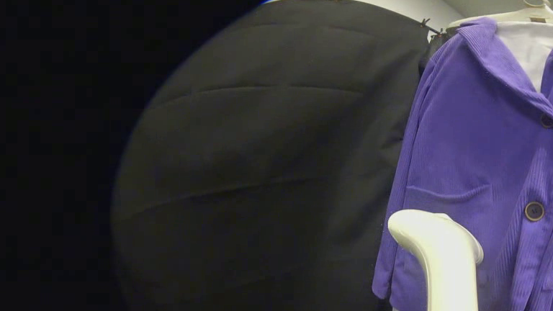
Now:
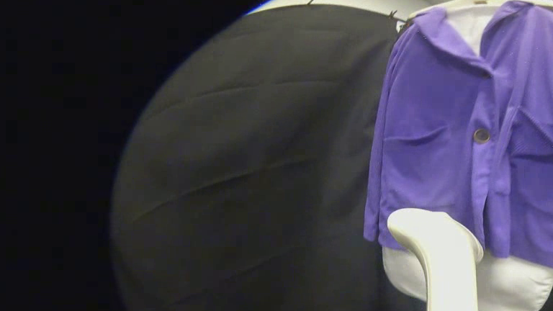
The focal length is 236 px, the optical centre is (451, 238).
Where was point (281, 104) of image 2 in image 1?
[294, 112]
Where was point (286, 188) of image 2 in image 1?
[291, 208]
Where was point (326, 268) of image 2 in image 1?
[325, 294]
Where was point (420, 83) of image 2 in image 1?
[462, 118]
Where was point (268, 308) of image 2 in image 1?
out of view
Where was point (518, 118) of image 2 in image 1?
out of view
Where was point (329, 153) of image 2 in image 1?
[341, 173]
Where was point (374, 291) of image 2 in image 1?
out of view
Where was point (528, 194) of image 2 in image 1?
out of view
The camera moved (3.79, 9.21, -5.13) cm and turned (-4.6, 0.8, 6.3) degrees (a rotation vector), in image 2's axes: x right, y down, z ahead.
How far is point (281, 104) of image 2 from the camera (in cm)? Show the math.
In image 1: (294, 112)
Lens distortion: too large to triangulate
Depth ≈ 49.3 cm
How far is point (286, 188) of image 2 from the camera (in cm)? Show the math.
In image 1: (291, 208)
Lens distortion: too large to triangulate
Depth ≈ 64.5 cm
